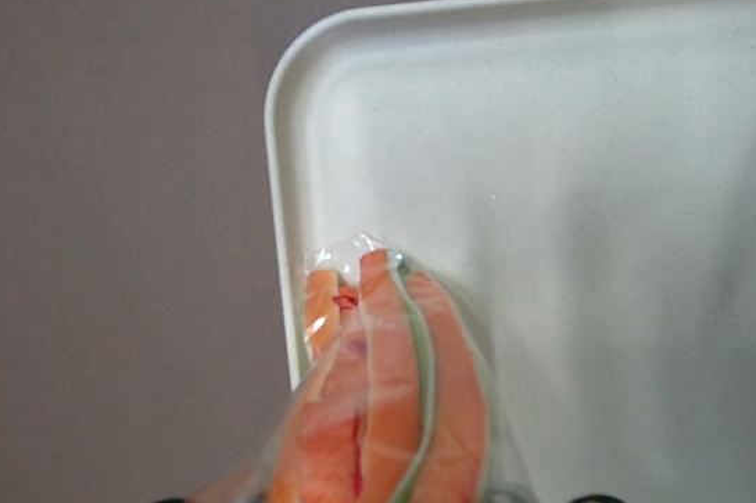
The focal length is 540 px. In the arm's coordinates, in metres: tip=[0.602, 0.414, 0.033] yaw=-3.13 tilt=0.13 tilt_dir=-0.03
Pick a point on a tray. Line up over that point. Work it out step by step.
Tray: pixel (627, 165)
Spot straight below the gripper: (421, 407)
Error right in the image ≈ 0.070 m
Error up in the image ≈ 0.083 m
Image right, in the arm's axes = (cos(yaw), sin(yaw)) = (cos(-3.13), sin(-3.13)) = (-1.000, -0.012)
Image up, in the arm's axes = (-sin(yaw), cos(yaw)) = (0.012, -1.000)
Move = error right * image right + error up * image up = 0.070 * (-1.000, -0.012) + 0.083 * (0.012, -1.000) = (-0.069, -0.084) m
New position = tip + move = (0.602, 0.414) + (-0.069, -0.084) = (0.533, 0.330) m
Distance to move = sqrt((-0.069)^2 + (-0.084)^2) = 0.109 m
Lined up before moving (within 0.02 m)? 0.109 >= 0.02, so no
